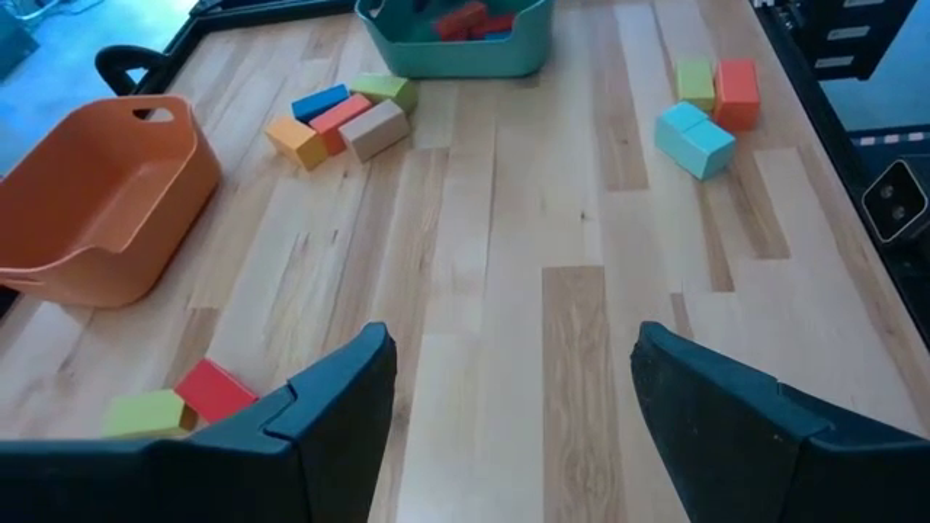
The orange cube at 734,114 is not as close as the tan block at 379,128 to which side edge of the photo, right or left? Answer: left
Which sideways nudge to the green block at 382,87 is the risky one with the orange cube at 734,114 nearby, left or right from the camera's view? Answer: right
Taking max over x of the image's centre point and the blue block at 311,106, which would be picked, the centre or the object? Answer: the centre
